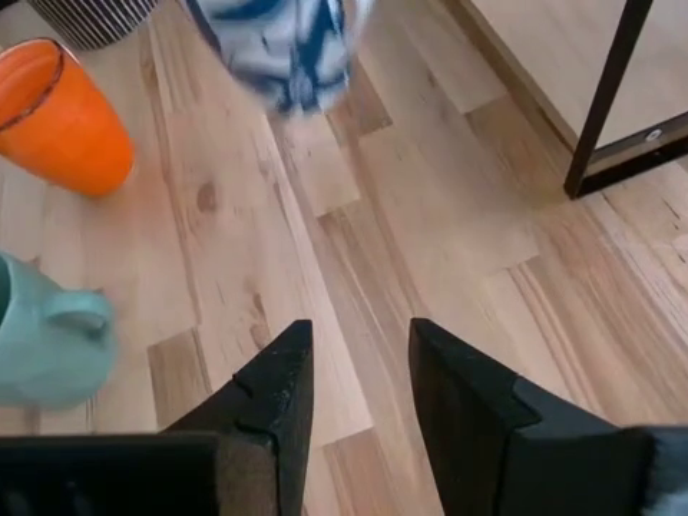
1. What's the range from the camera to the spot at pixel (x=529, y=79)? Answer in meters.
0.283 m
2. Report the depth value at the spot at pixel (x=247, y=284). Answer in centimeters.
31.8 cm
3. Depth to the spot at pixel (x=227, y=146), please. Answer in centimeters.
37.7 cm
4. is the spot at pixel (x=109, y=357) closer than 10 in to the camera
no
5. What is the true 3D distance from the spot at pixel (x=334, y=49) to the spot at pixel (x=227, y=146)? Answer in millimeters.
154 mm
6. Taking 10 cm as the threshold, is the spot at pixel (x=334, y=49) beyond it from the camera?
yes
